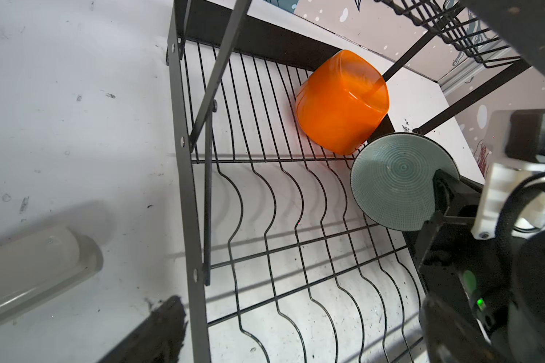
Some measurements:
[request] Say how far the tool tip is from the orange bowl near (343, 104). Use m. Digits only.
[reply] 0.223
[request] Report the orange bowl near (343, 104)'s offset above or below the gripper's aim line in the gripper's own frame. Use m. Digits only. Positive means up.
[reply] +0.021
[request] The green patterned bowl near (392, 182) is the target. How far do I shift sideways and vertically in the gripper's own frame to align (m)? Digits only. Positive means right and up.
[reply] (+0.112, -0.061)
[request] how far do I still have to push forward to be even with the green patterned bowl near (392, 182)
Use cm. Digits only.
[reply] 19.2
